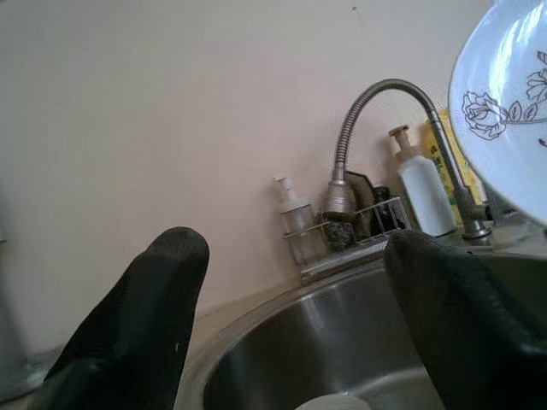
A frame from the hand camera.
**From this vantage point, how far off is point x=423, y=137, in cm?**
Depth: 59.2 cm.

**Can you tell how far point x=310, y=197 is from the camera, in cm?**
61.4 cm from the camera.

**Roughly how far is point x=309, y=244 from point x=493, y=248 in the actual scene, in cm?**
That's roughly 25.8 cm.

**How far is point x=342, y=271 from where the picture was taken, in cm?**
I'd estimate 54.2 cm.

**Is point x=420, y=125 or is point x=282, y=353 the farther one from the camera?**
Point x=420, y=125 is more distant.

**What is the Euclidean distance between point x=420, y=125 and point x=423, y=137, in cm?**
Just about 2.6 cm.

